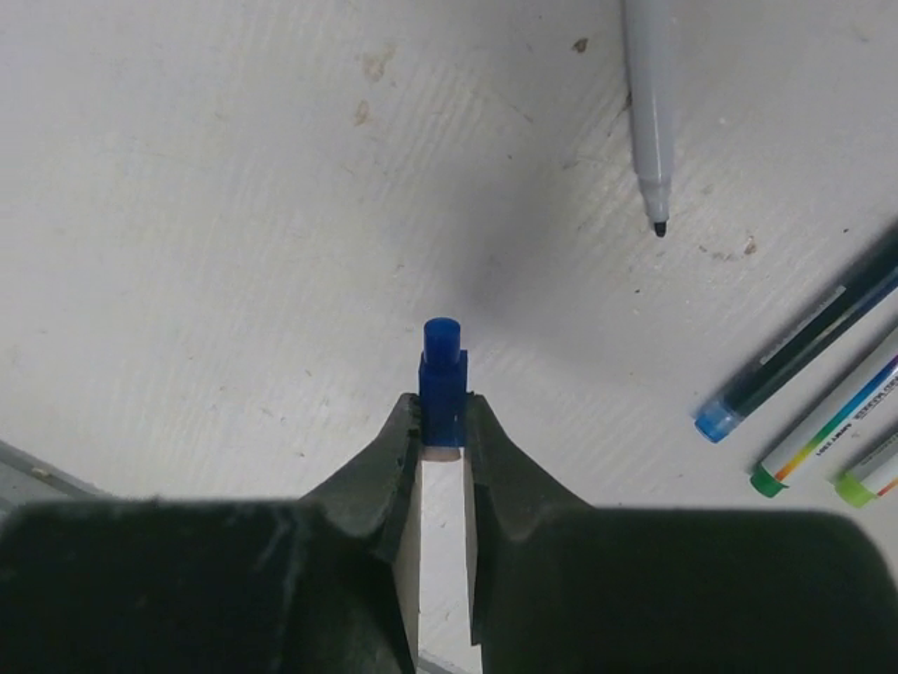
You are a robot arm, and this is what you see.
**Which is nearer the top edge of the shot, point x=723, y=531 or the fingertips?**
The fingertips

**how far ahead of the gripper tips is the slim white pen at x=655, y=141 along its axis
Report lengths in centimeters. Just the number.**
5.1

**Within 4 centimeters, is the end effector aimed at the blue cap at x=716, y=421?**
No

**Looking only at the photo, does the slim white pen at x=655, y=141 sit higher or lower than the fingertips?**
Higher

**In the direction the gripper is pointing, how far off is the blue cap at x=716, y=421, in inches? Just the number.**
0.3

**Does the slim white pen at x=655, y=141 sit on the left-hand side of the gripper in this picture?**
No

